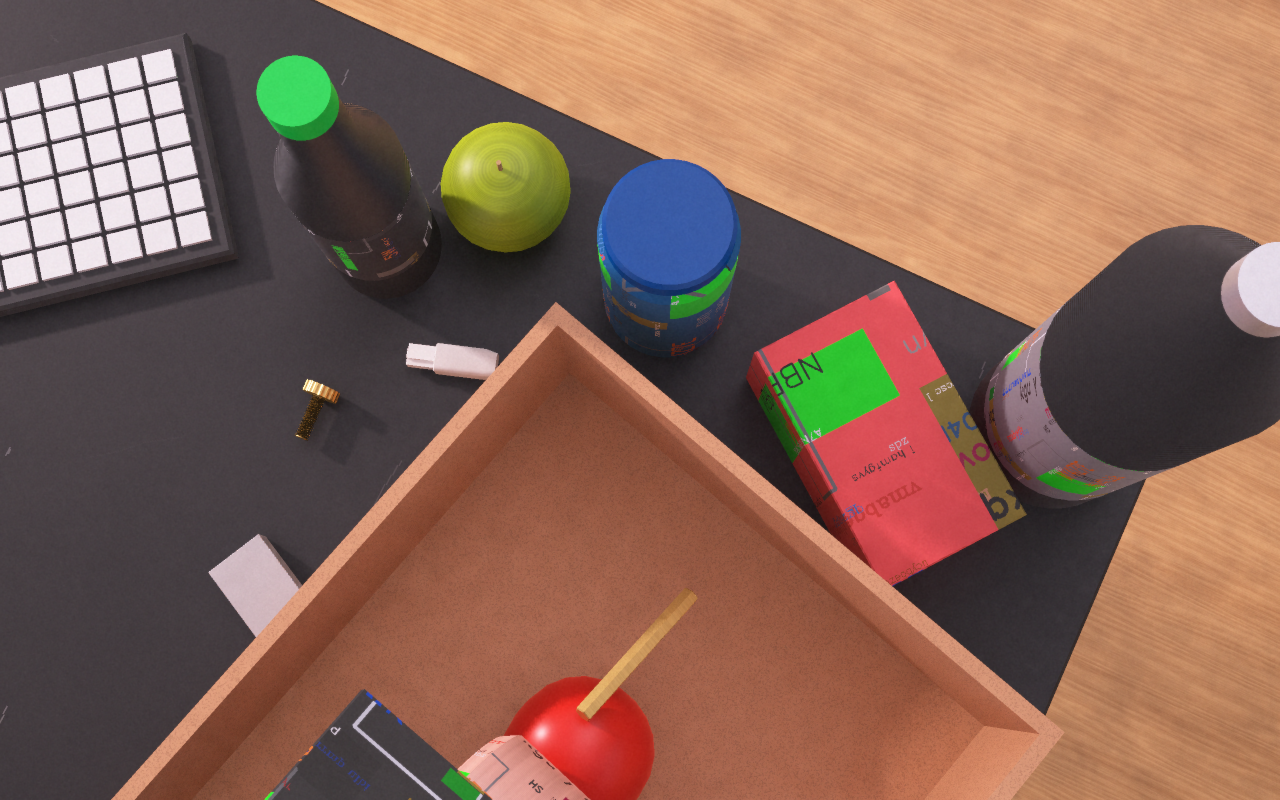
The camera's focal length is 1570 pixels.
* **deeper of the point at (343, 222) and the plug @ (453, 360):** plug @ (453, 360)
* **the plug @ (453, 360)–the point at (458, 428) distance (cm):** 12.0
* **the box @ (882, 436) range from camera (cm):** 77.2
* **distant one of the bolt @ (315, 406), the point at (458, 428):** bolt @ (315, 406)
* **farthest of the point at (49, 320) and the point at (1053, 329):** point at (49, 320)
* **depth at the point at (162, 793) (cm):** 73.4
* **distance camera to the point at (474, 402) (cm):** 72.3
